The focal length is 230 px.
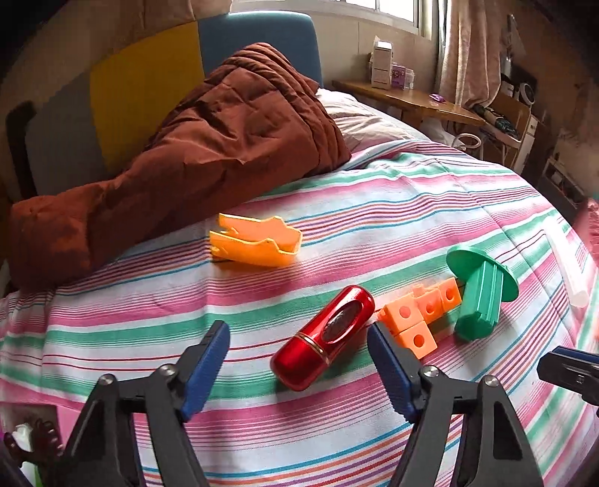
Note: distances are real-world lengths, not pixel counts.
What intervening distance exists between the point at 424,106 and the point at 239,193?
0.706 meters

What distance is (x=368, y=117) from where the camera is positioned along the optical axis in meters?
0.345

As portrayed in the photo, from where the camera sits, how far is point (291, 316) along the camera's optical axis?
14.5 centimetres

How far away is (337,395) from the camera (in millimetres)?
114

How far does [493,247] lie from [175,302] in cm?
30.5

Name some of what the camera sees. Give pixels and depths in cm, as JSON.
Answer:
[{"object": "red capsule-shaped case", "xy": [325, 336], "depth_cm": 11.5}, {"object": "wooden side table", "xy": [412, 101], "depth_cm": 54.9}, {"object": "brown quilt", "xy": [195, 150], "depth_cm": 18.2}, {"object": "green flanged spool", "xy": [482, 292], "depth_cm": 11.5}, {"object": "yellow-orange clip", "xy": [256, 245], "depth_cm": 15.2}]

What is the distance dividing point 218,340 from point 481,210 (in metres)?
0.312

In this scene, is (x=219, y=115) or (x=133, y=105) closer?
(x=219, y=115)

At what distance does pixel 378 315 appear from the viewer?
0.461 ft

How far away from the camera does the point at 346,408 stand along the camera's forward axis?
4.28 inches

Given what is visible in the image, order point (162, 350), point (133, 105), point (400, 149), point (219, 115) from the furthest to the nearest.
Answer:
point (133, 105)
point (400, 149)
point (219, 115)
point (162, 350)

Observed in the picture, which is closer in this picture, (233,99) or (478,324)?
(478,324)

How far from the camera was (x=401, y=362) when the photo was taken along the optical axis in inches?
3.02

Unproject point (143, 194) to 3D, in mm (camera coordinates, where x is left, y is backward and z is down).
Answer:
(134, -163, -59)

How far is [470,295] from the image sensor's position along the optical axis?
4.91 inches

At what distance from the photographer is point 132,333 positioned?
0.133 meters

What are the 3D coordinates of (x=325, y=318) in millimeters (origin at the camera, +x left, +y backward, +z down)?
(-15, -123, 31)

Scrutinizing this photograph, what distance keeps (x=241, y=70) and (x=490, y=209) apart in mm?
410
